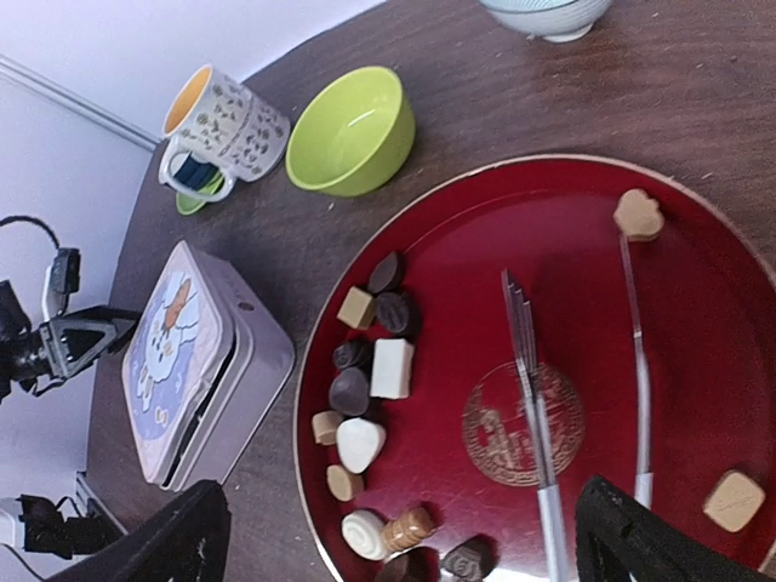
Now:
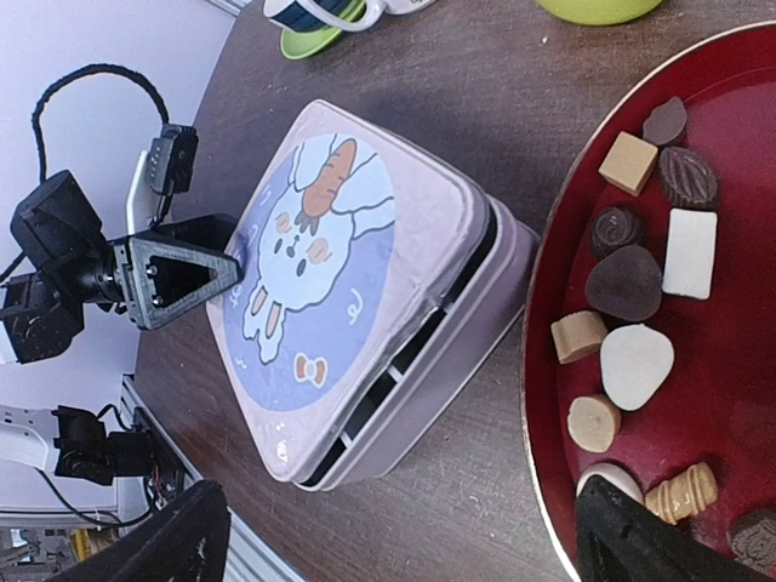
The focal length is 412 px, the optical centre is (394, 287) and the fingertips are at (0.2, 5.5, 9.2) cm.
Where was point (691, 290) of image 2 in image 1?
[387, 393]
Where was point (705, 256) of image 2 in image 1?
[395, 370]
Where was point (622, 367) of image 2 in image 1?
[350, 446]
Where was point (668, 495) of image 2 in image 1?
[391, 530]
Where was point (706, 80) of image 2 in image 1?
[415, 235]
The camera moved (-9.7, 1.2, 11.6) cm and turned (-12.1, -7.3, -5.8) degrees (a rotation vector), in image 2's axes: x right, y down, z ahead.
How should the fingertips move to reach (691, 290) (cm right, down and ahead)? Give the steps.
Same point in image 1: (387, 393)
Lens distortion: too large to triangulate
Estimated depth: about 13.7 cm
Right of the camera: about 12.1 cm
Down from the camera: about 0.1 cm
From the fingertips = (right, down, depth) - fingertips = (12.1, 0.1, 13.7) - (0.2, 5.5, 9.2) = (11.9, -5.4, 4.5) cm
Between the fingers? no
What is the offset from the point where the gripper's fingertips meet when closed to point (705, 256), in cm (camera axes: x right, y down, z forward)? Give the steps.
Same point in image 1: (395, 370)
Lens distortion: too large to triangulate
Estimated depth: about 13.5 cm
Right of the camera: about 12.7 cm
Down from the camera: about -1.3 cm
From the fingertips = (right, down, depth) - fingertips = (12.7, -1.3, 13.5) - (0.2, 5.5, 9.2) = (12.5, -6.8, 4.3) cm
Between the fingers? no
